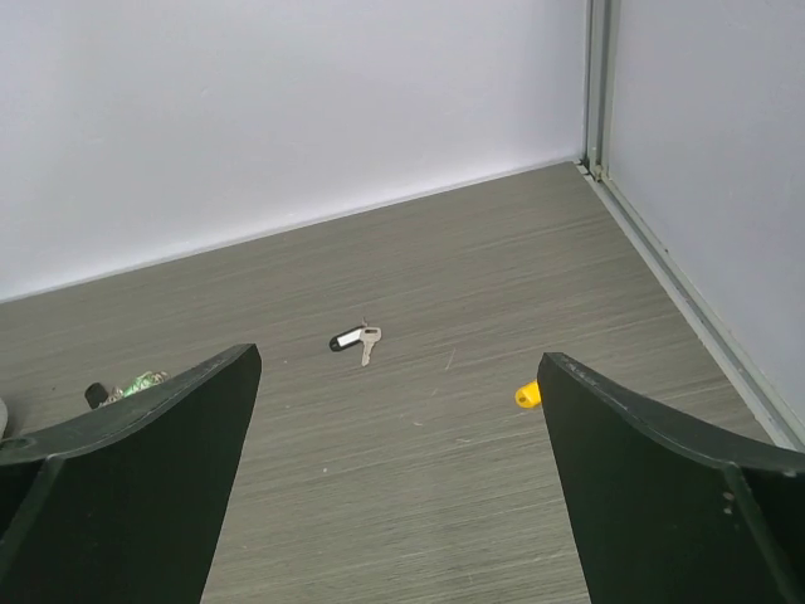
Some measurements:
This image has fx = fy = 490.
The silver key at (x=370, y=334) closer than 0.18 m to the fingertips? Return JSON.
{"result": false}
